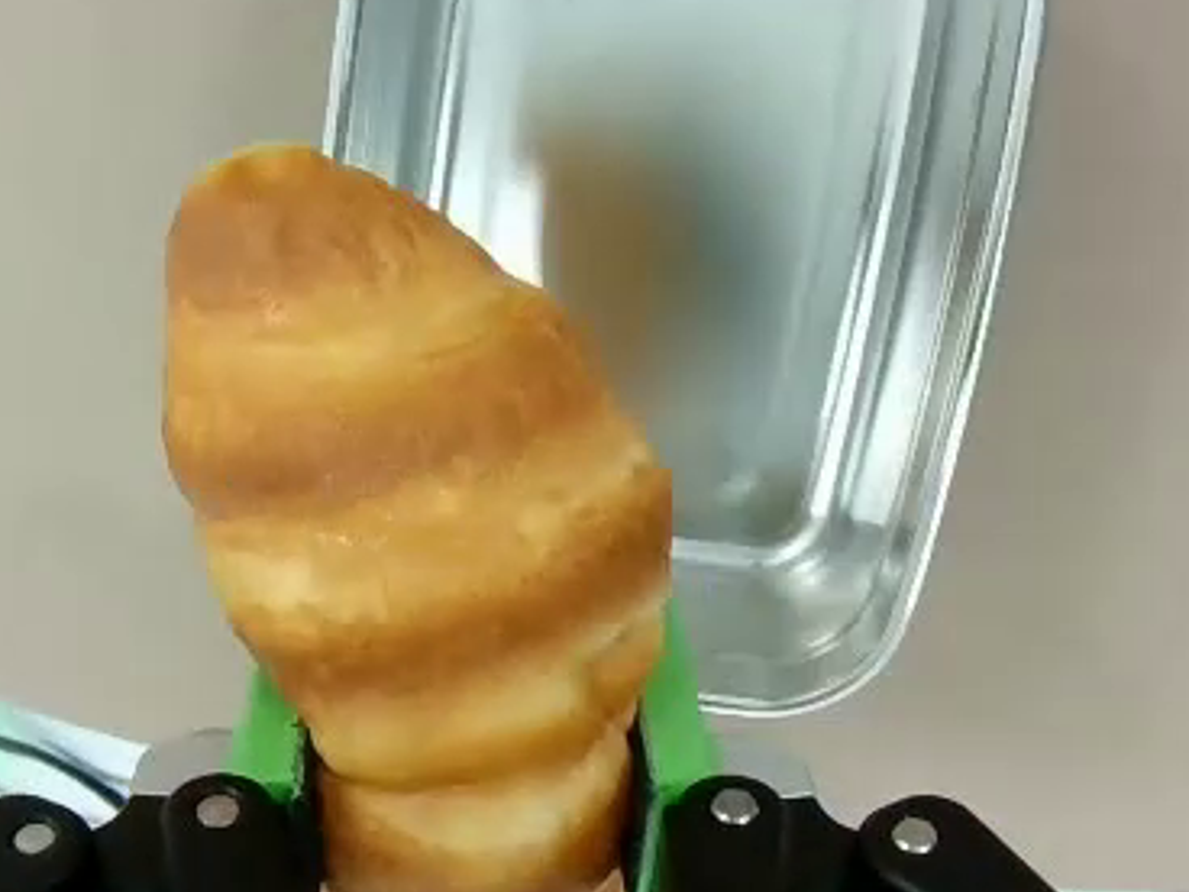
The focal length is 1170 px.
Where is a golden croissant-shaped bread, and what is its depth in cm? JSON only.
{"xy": [415, 473], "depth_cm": 10.6}
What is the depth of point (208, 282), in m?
0.107
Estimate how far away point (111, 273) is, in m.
0.291
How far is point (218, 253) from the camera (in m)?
0.107
